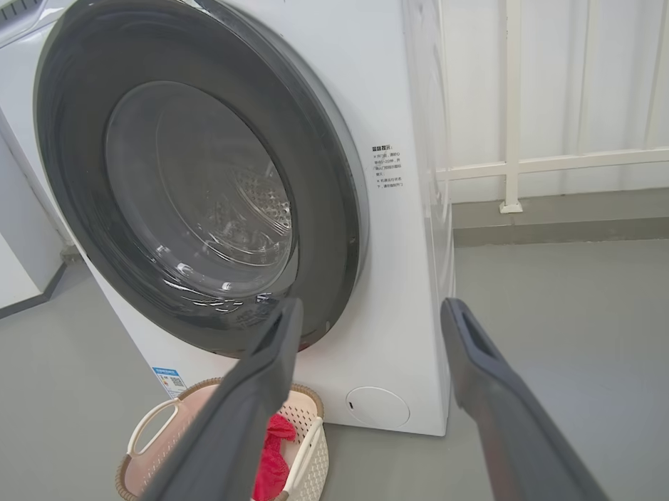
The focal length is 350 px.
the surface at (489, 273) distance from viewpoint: 977 millimetres
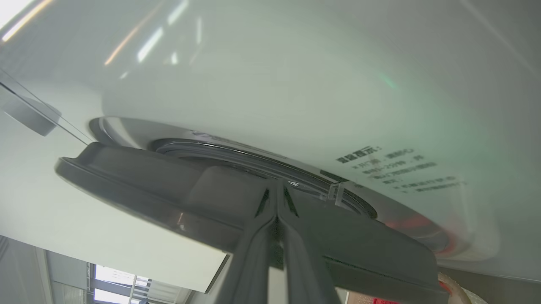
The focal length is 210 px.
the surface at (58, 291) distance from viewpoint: 2351 millimetres
